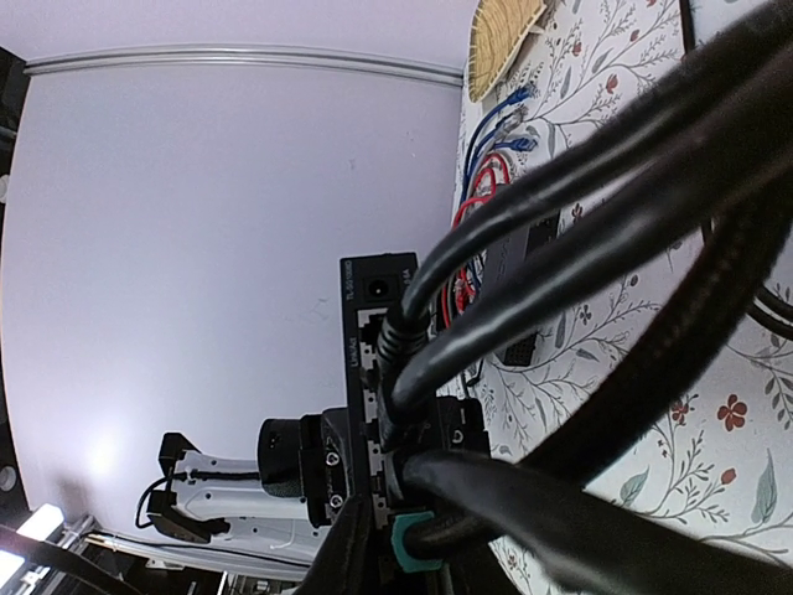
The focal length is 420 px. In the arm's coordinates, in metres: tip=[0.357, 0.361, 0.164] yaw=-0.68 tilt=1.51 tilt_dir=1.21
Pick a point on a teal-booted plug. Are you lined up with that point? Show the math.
Teal-booted plug: pixel (403, 521)
Spot straight below the gripper: (780, 465)
Offset right in the image: about 0.023 m (measured in the arm's xy plane; from this camera angle, the point appears left of the landing spot)
Offset up in the image: about -0.009 m
Image right, in the arm's axes = (cos(yaw), sin(yaw)) = (cos(-0.68), sin(-0.68)) = (0.778, -0.629)
Image up, in the arm's axes = (-sin(yaw), cos(yaw)) = (0.629, 0.778)
Move = offset right * image right + offset up * image up = 0.023 * (0.778, -0.629) + (-0.009) * (0.629, 0.778) = (0.012, -0.021) m
Goal = tip + move = (0.357, 0.361) + (0.012, -0.021) = (0.369, 0.340) m
Distance to move = sqrt(0.012^2 + (-0.021)^2) = 0.024 m
Lined up (within 0.02 m)? 0.024 >= 0.02, so no
